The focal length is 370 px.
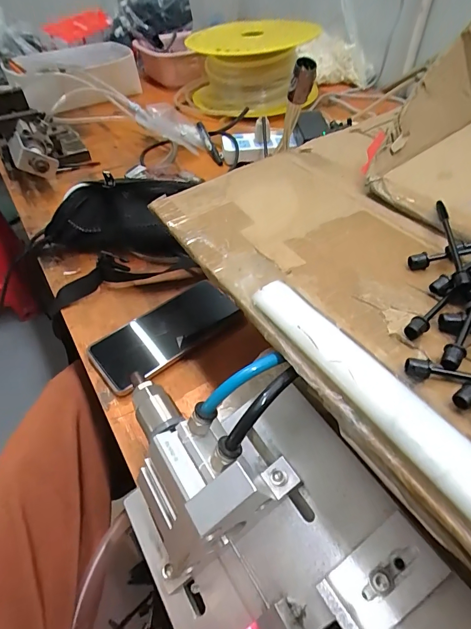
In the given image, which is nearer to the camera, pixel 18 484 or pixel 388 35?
pixel 18 484

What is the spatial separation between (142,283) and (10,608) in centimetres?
35.9

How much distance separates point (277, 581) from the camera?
23.1 centimetres

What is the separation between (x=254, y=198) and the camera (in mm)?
351

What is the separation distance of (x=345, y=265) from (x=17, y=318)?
152.2cm

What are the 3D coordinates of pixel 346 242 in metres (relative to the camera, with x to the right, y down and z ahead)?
(0.088, -0.057, 0.297)

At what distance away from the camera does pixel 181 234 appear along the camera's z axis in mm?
329

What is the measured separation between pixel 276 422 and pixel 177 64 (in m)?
1.070

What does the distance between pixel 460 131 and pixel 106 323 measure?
41.8cm

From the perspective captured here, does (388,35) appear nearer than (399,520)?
No

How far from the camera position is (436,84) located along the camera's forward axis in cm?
35.1

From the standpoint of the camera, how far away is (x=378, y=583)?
20.9 cm

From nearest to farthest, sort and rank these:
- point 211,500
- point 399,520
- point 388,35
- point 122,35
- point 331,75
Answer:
point 211,500
point 399,520
point 388,35
point 331,75
point 122,35

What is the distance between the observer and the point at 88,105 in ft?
3.020

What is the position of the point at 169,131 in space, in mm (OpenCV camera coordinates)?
(-123, -342, 699)

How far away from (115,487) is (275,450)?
40.0cm

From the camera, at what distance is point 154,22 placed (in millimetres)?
1063

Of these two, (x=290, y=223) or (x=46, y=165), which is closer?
(x=290, y=223)

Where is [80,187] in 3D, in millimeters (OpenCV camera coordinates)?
(-201, -164, 485)

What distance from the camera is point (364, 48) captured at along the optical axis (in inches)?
36.77

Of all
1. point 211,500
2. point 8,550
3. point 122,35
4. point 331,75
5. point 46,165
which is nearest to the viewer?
point 211,500

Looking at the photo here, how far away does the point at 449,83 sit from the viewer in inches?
14.01
